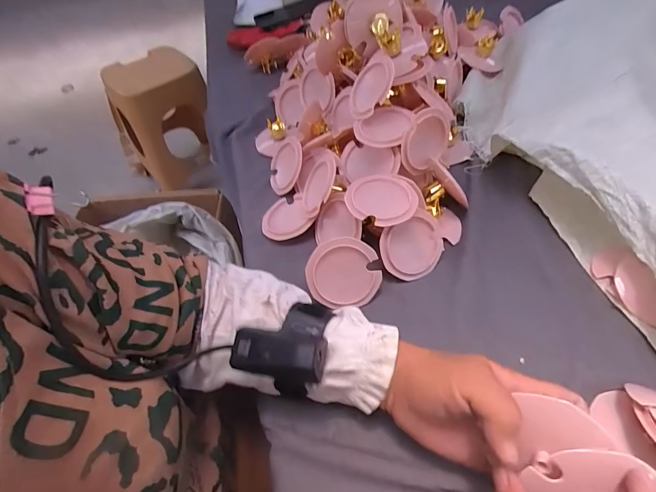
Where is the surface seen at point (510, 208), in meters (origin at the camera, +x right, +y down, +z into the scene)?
(0.225, -0.046, 0.454)

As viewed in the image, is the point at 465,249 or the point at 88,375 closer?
the point at 88,375

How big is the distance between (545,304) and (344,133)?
298 mm

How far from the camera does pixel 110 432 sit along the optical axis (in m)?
0.22

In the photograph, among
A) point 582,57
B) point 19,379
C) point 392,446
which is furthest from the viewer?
point 582,57

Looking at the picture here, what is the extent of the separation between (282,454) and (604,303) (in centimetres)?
33.9

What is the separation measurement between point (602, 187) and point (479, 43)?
1.124 ft

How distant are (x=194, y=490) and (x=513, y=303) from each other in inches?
13.48

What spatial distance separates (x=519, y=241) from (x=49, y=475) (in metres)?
0.45

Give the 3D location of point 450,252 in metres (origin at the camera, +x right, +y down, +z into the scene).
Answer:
(0.139, 0.007, 0.419)

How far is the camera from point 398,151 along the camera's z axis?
0.42 meters

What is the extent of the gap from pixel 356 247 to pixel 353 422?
0.525ft

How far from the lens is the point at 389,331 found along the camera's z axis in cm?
28.6

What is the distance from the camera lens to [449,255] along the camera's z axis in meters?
0.42

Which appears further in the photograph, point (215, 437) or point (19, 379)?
point (215, 437)

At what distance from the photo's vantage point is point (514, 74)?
21.20 inches

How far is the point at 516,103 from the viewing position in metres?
0.49

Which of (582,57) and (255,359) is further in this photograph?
(582,57)

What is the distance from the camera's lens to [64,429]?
200 millimetres

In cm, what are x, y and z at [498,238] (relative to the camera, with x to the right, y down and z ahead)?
(19.8, -0.9, 42.9)

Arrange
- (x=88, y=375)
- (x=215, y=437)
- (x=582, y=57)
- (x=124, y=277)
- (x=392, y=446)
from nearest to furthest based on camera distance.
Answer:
(x=88, y=375) < (x=124, y=277) < (x=392, y=446) < (x=215, y=437) < (x=582, y=57)

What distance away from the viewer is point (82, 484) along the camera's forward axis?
0.20 metres
